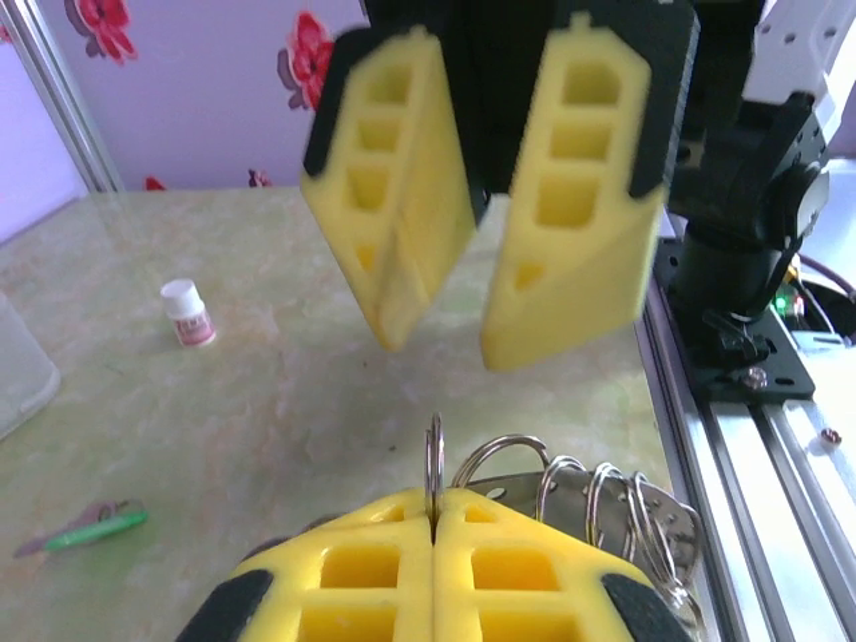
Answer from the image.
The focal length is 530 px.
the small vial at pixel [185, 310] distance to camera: 0.406 metres
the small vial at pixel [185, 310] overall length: 0.056 metres
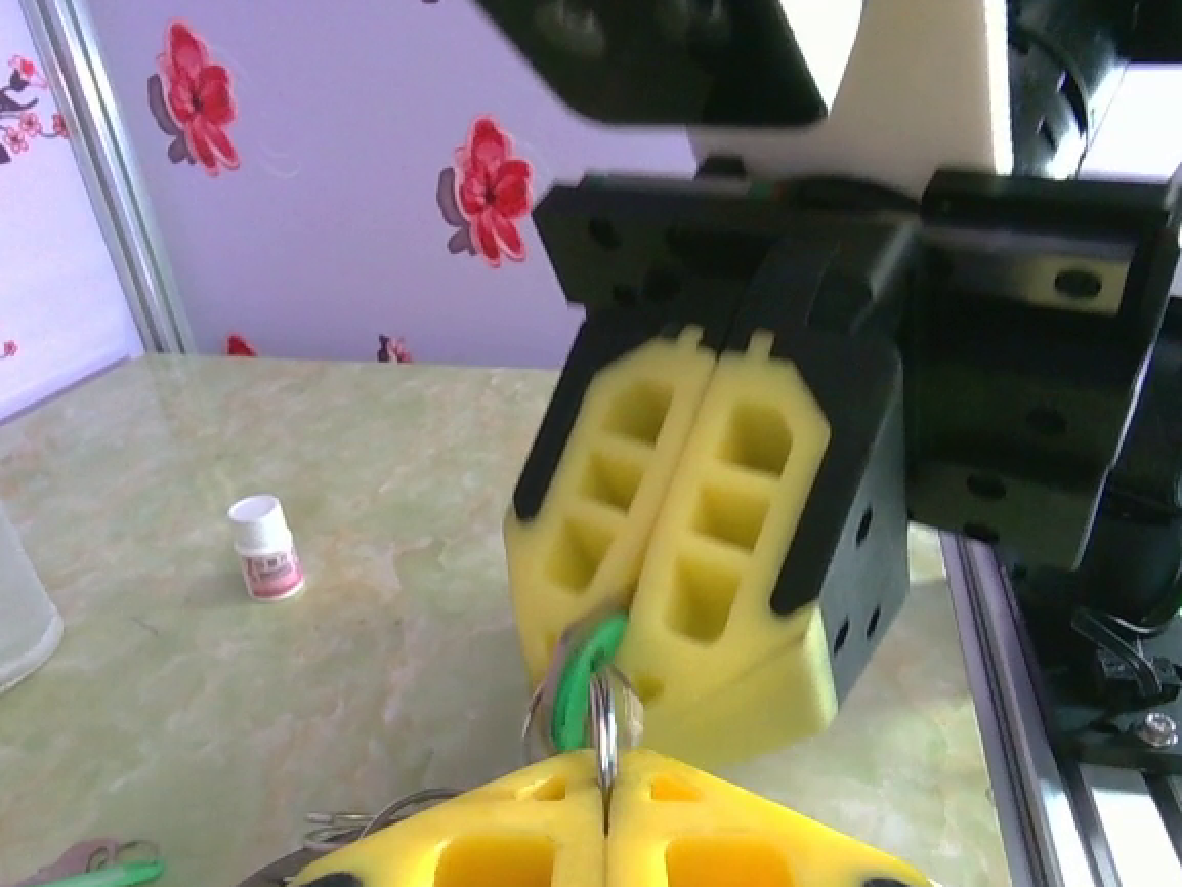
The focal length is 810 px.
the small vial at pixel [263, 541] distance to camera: 0.407 metres
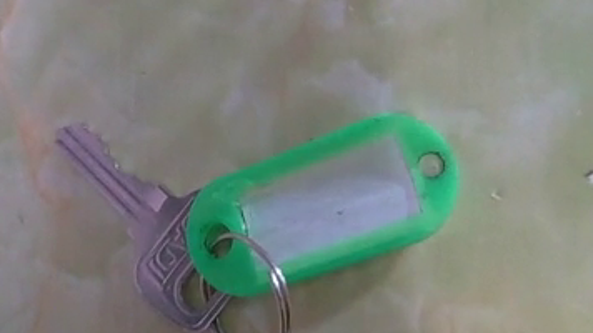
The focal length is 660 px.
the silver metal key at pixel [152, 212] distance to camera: 0.130 metres
